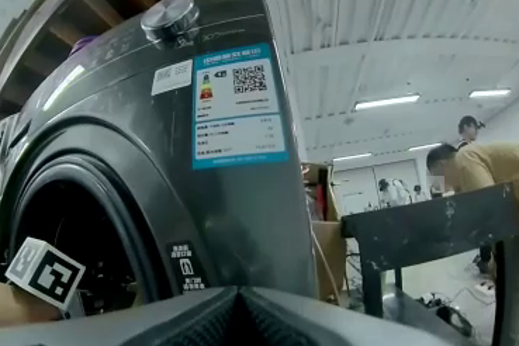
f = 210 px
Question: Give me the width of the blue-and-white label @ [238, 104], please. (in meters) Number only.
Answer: 0.066

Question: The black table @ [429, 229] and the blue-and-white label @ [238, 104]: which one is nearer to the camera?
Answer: blue-and-white label

